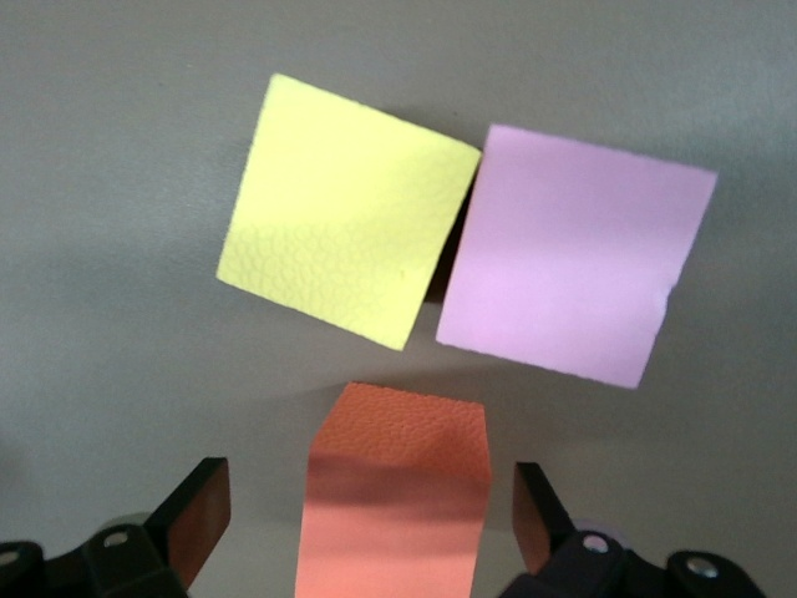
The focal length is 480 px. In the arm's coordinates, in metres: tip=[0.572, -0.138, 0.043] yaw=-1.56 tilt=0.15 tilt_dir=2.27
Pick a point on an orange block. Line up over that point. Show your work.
Orange block: pixel (400, 460)
Going straight down, the gripper lands at: (372, 486)
Error right in the picture ≈ 0.010 m
Error up in the picture ≈ 0.013 m
Picture right, in the arm's axes = (cos(yaw), sin(yaw)) = (cos(-1.56), sin(-1.56)) = (0.011, -1.000)
Picture up, in the arm's axes = (-sin(yaw), cos(yaw)) = (1.000, 0.011)
Move = error right × picture right + error up × picture up = 0.010 × (0.011, -1.000) + 0.013 × (1.000, 0.011) = (0.013, -0.010) m
New position = tip + move = (0.572, -0.138) + (0.013, -0.010) = (0.585, -0.148) m
Distance to move = √(0.013² + (-0.010)²) = 0.016 m
Lined up before moving (within 0.02 m)? 0.016 < 0.02, so yes
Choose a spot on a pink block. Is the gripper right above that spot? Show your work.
Pink block: pixel (579, 233)
Going straight down, the gripper lands at: (372, 486)
Error right in the picture ≈ 0.062 m
Error up in the picture ≈ 0.084 m
Picture right, in the arm's axes = (cos(yaw), sin(yaw)) = (cos(-1.56), sin(-1.56)) = (0.011, -1.000)
Picture up, in the arm's axes = (-sin(yaw), cos(yaw)) = (1.000, 0.011)
Move = error right × picture right + error up × picture up = 0.062 × (0.011, -1.000) + 0.084 × (1.000, 0.011) = (0.085, -0.061) m
New position = tip + move = (0.572, -0.138) + (0.085, -0.061) = (0.657, -0.199) m
Distance to move = √(0.085² + (-0.061)²) = 0.105 m
Lined up (within 0.02 m)? 0.105 ≥ 0.02, so no
